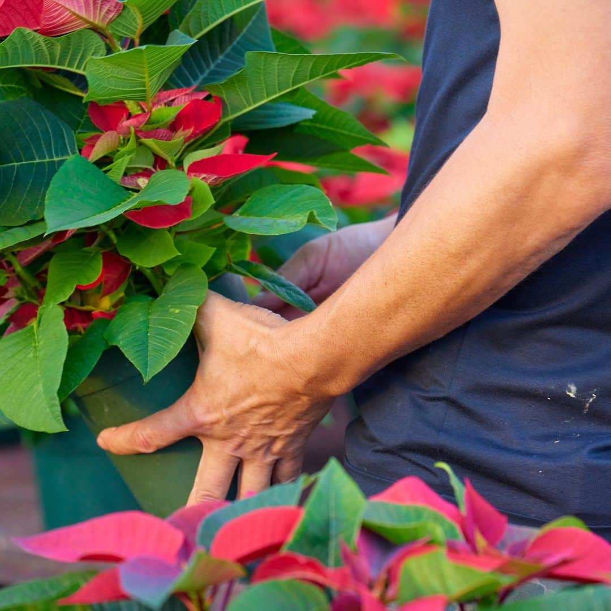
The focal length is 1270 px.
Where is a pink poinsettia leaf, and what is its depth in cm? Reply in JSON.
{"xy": [107, 539], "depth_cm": 65.5}
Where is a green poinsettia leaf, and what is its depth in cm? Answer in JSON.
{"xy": [282, 77], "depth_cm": 95.6}
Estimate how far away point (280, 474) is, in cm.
101.9
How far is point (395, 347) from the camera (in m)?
0.89
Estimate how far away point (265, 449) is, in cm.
99.2
